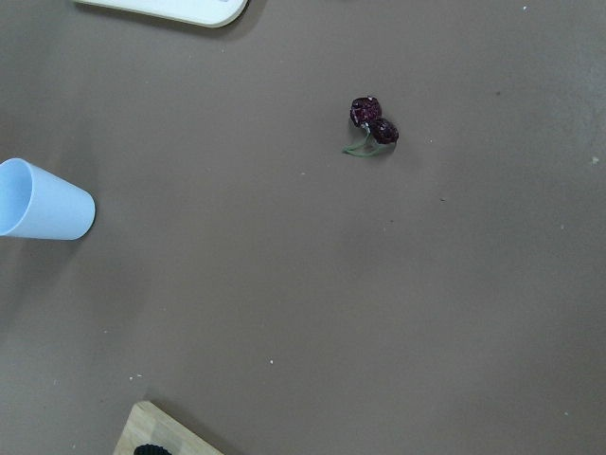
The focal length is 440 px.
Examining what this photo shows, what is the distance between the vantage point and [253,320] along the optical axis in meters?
0.386

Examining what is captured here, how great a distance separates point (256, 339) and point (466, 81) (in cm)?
27.9

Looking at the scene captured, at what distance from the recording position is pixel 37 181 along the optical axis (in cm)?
41.1

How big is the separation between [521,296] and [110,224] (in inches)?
15.79

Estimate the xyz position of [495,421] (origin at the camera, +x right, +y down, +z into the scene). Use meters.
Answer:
(0.132, 0.135, 0.302)

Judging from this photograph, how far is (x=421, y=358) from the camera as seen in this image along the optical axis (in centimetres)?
32.8

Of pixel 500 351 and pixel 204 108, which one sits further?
pixel 204 108

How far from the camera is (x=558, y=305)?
30.2cm

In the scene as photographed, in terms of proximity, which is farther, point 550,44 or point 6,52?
point 6,52

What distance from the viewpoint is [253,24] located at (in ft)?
1.492

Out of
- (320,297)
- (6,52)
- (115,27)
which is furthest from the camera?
(6,52)

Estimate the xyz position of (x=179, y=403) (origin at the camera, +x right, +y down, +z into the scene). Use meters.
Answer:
(-0.113, 0.160, 0.397)

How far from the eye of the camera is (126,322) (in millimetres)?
437

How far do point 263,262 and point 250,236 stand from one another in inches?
1.12

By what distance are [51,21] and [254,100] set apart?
14.25 inches

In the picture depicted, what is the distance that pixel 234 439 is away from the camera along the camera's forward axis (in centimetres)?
37.0

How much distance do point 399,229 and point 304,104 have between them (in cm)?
15.1

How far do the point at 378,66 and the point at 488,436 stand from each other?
1.007ft

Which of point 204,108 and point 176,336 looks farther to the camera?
point 204,108

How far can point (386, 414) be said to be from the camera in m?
0.330

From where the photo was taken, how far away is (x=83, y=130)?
1.702 feet

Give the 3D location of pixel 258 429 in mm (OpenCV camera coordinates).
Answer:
(-38, 169, 364)

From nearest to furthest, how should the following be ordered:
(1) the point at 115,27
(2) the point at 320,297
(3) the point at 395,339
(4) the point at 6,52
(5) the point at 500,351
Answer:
(5) the point at 500,351 < (3) the point at 395,339 < (2) the point at 320,297 < (1) the point at 115,27 < (4) the point at 6,52
